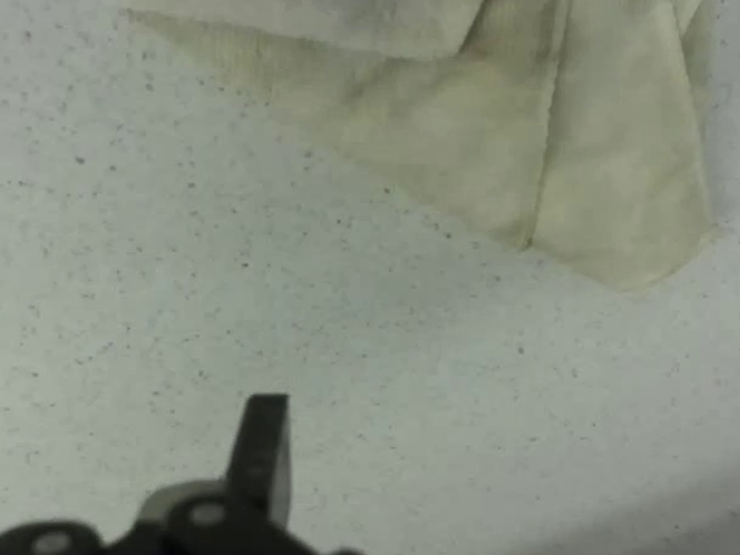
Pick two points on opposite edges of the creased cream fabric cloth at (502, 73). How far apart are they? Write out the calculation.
Actual size ≈ 15.6 cm
Endpoints: (210, 63), (691, 80)
Apparent size = √((691 - 210)² + (80 - 63)²) = 481 px
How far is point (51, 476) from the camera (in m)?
0.36
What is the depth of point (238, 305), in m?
0.33
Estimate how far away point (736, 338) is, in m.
0.41
